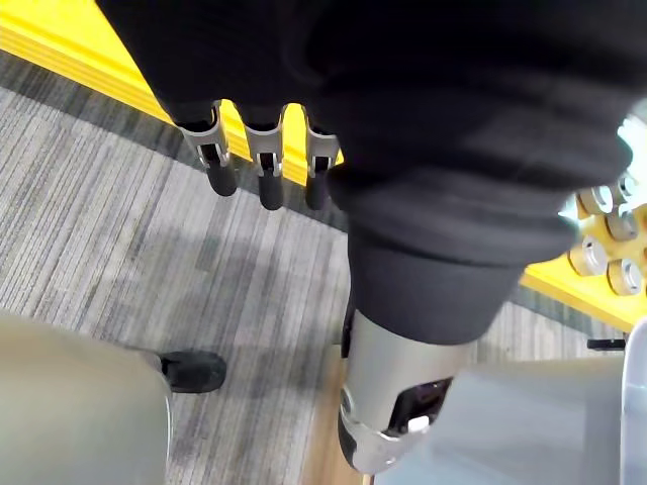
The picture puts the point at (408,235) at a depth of 6.2 centimetres.
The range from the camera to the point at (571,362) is 26.9 centimetres.
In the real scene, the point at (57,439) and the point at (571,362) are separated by 35.4 centimetres, point to point.
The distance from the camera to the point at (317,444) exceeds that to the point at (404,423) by 47.2 centimetres.
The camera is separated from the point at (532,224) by 5.8 centimetres.
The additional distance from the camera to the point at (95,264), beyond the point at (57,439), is 39.1 centimetres.
